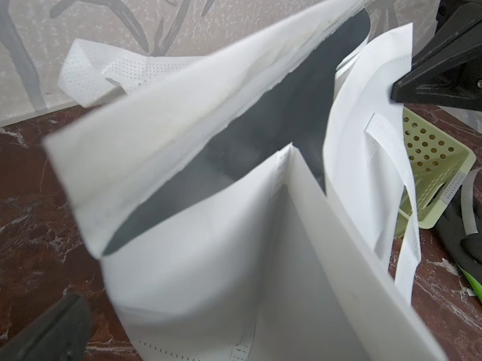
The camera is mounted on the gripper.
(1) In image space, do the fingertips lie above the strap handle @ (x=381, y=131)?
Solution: no
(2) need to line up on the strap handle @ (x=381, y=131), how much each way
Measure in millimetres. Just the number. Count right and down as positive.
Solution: [126, -15]
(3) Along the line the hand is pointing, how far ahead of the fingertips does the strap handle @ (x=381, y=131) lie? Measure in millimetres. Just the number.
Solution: 122
